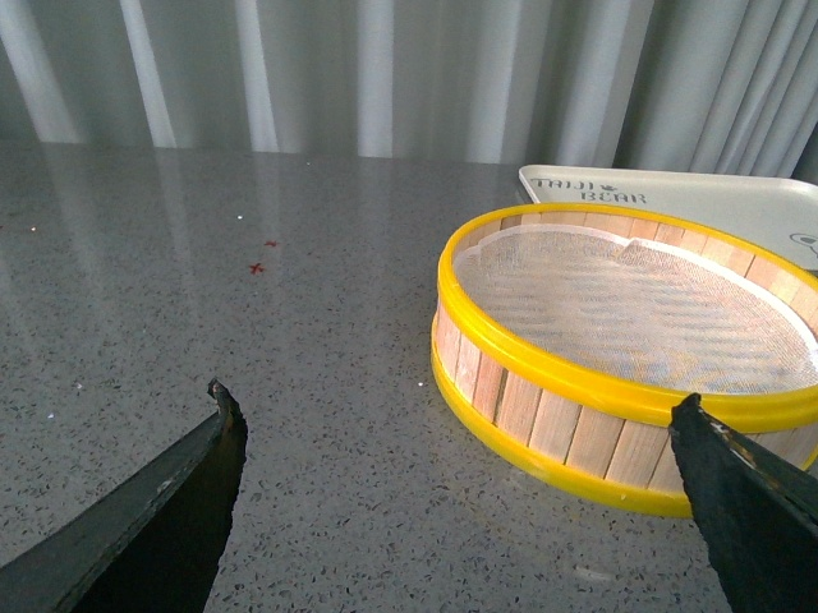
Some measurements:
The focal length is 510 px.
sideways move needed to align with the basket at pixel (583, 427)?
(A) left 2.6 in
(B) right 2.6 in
B
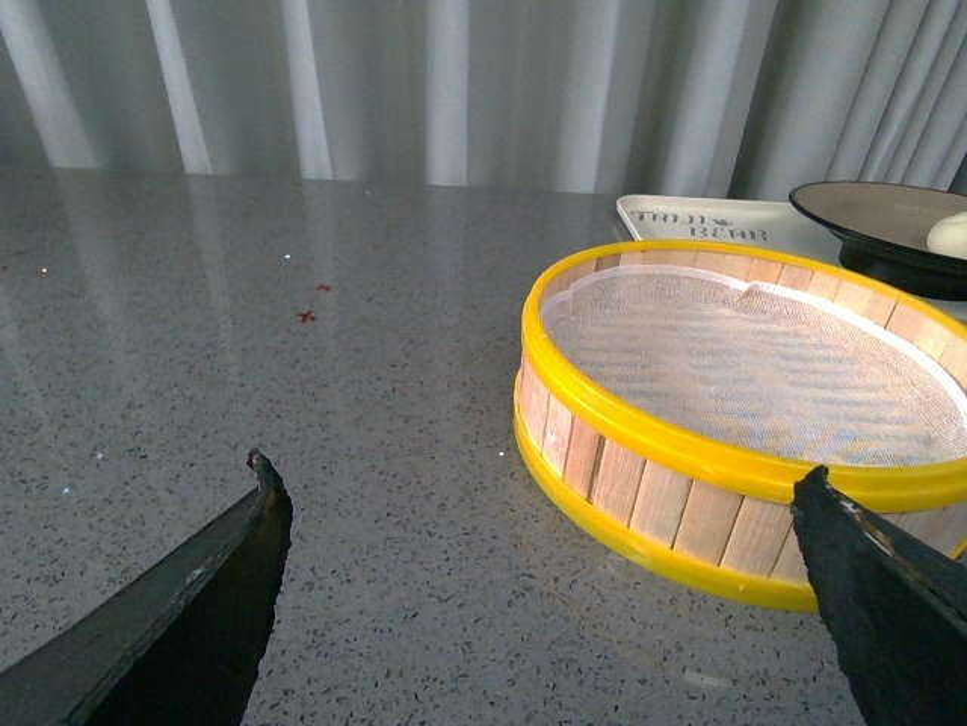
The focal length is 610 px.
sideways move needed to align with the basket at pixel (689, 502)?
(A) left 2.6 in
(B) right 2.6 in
B
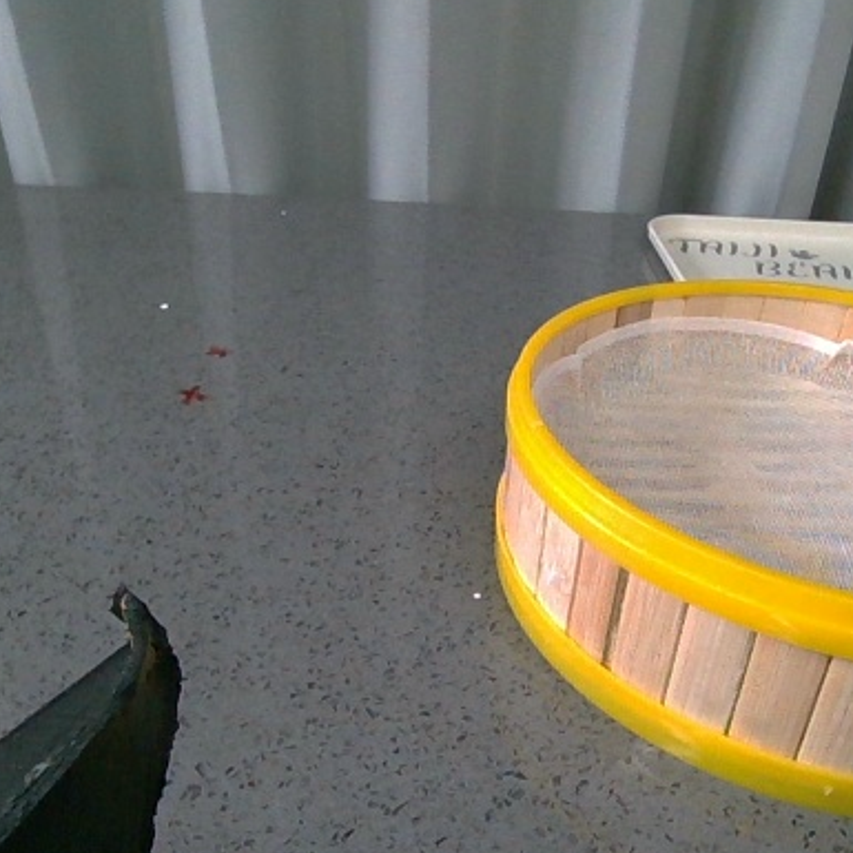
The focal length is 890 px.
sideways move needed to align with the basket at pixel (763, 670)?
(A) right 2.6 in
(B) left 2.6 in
A
